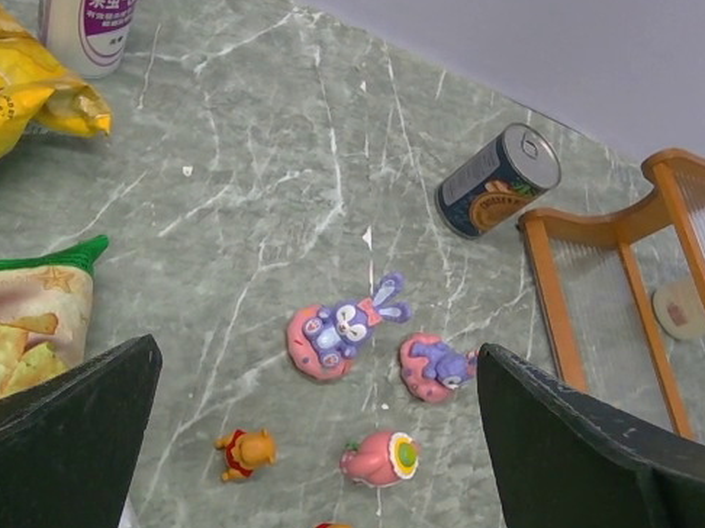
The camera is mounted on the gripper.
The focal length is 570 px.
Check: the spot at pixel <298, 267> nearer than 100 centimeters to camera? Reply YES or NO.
YES

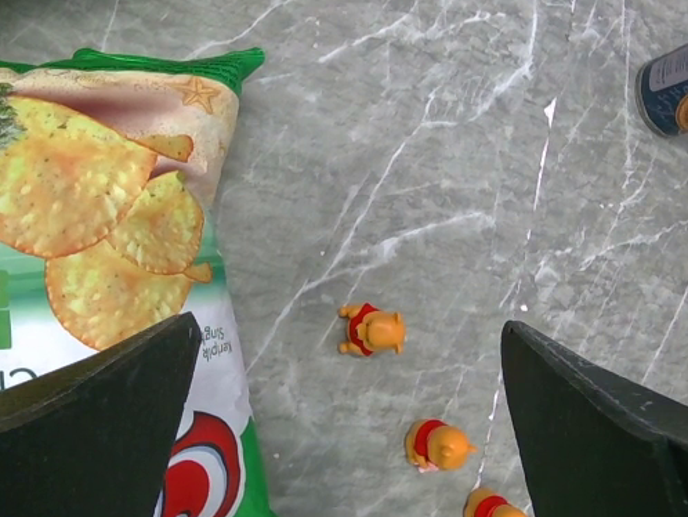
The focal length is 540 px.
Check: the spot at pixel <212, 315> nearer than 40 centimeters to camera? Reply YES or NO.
YES

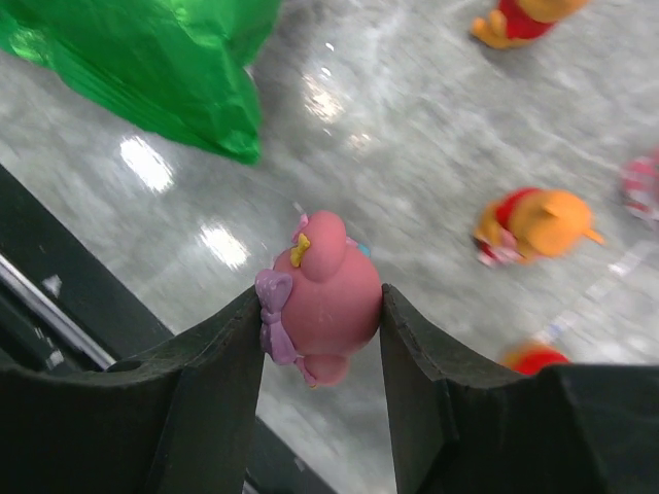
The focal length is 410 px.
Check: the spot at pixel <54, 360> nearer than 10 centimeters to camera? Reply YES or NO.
NO

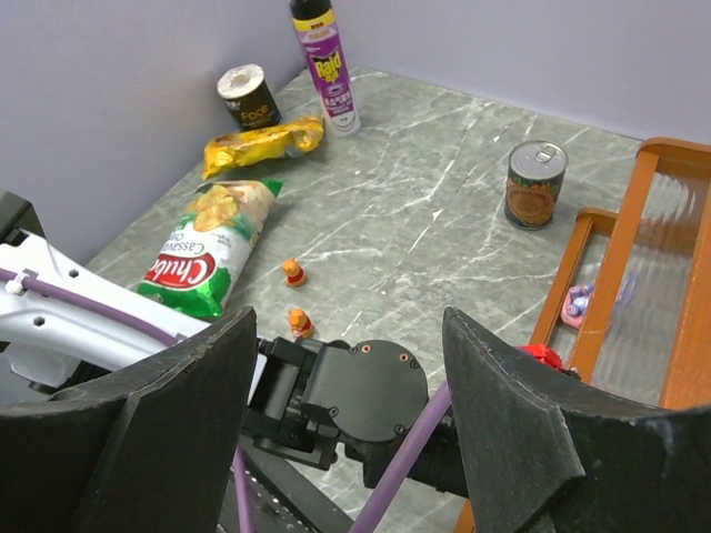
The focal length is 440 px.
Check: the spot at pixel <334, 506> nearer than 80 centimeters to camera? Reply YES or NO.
YES

